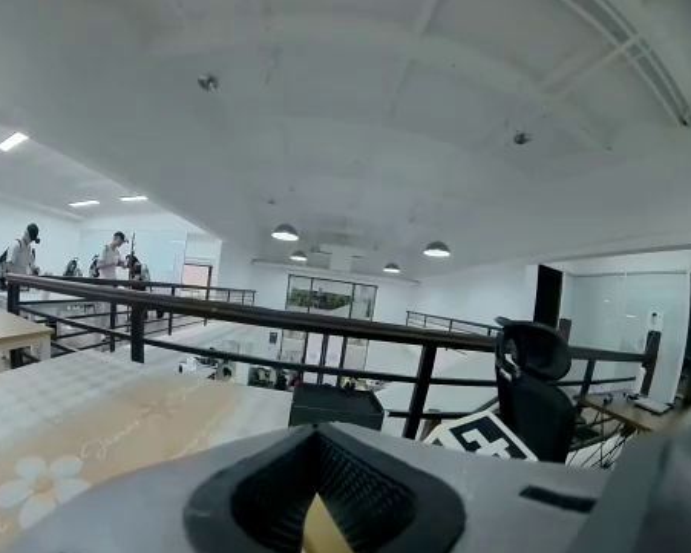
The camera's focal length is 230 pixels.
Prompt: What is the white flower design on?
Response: The white flower design is on the cover spread at the lower left.

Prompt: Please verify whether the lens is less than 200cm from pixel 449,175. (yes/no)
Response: no

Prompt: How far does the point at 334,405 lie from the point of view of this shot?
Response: The point at 334,405 lies at roughly 56cm from the camera.

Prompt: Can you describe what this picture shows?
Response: It shows a bright white indoor space with dark railings, hanging lamps, a black office chair, a table with a flowered cover, and a few people standing off to the left.

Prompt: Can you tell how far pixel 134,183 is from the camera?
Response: From the look of it, pixel 134,183 is 203cm from the camera.

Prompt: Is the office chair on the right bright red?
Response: No, it's black.

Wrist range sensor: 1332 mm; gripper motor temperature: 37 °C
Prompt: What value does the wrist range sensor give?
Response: The wrist range sensor reads 1332 mm.

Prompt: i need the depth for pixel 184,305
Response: The camera is separated from pixel 184,305 by 86cm.

